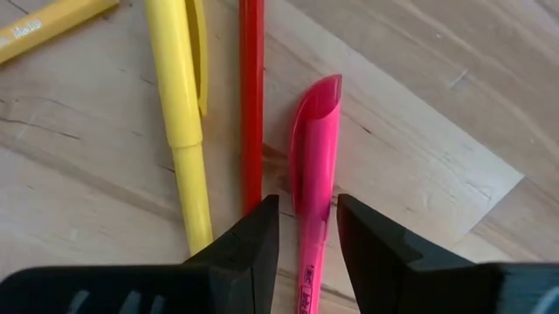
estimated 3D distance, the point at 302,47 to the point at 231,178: 5.4 centimeters
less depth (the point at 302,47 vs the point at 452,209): The point at 302,47
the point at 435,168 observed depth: 11.3 centimeters
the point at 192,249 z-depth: 11.3 centimeters
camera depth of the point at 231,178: 10.9 centimeters
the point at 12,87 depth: 9.2 centimeters
